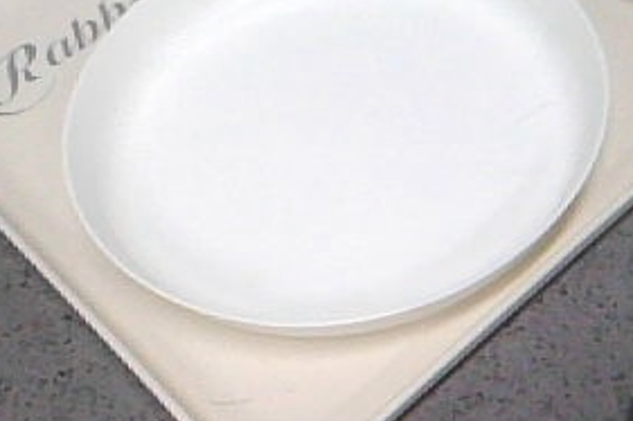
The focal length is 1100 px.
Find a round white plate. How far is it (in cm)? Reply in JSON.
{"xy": [350, 113], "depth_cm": 38.7}
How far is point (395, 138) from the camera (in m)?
0.378
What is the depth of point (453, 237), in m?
0.350
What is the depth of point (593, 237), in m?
0.344
